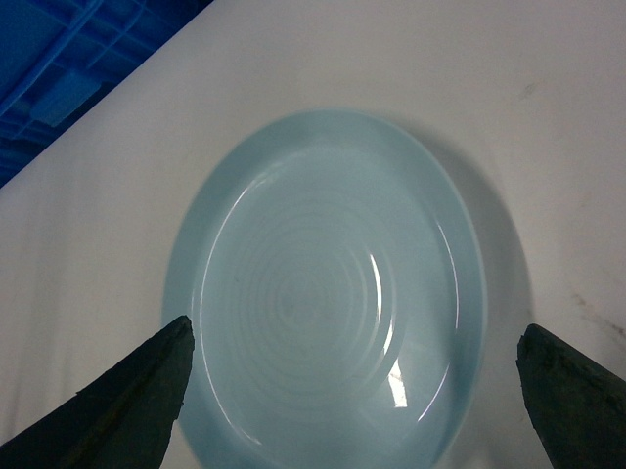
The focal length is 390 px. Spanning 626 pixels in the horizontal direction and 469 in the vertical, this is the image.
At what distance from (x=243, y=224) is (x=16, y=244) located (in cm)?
40.3

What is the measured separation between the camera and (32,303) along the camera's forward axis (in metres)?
0.407

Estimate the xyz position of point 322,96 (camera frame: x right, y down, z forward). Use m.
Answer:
(0.001, -0.081, 0.214)

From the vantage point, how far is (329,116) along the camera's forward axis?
19.0 cm

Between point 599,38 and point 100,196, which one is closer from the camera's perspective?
point 599,38

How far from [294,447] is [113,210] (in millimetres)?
260

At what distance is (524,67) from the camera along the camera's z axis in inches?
6.09

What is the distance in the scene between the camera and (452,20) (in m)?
0.178

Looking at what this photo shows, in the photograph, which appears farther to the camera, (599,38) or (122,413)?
(599,38)

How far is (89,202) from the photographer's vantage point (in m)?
0.369

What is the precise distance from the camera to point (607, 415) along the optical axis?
0.238ft

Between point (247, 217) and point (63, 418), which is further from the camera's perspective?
point (247, 217)

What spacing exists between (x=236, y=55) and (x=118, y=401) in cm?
25.8

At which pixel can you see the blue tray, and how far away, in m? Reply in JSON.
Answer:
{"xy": [64, 63], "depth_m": 0.360}

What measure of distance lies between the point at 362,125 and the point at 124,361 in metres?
0.142

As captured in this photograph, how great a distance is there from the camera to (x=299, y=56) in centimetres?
23.2

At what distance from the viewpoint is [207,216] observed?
0.235 metres

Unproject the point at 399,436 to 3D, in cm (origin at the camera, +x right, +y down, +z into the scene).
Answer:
(3.1, 7.4, 15.2)
